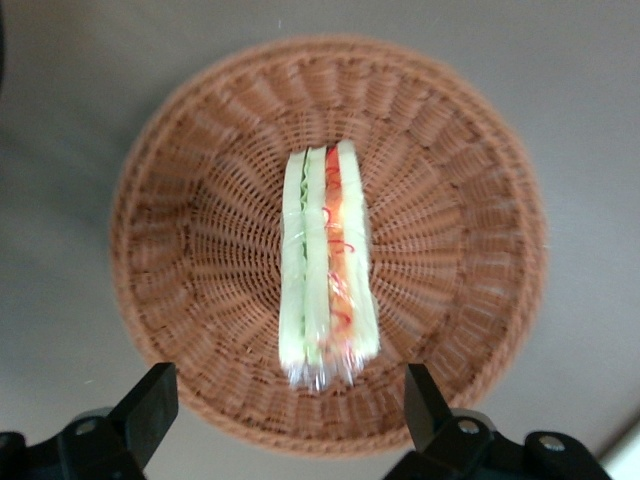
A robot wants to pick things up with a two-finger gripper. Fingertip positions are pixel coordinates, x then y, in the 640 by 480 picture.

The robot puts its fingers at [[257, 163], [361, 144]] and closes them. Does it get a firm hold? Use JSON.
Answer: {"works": false, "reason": "slips"}

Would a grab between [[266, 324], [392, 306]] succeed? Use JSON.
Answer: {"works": true}

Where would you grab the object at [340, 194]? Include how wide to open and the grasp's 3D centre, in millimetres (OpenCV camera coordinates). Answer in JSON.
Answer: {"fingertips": [[265, 291], [395, 319]], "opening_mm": 74, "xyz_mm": [4, 33, 215]}

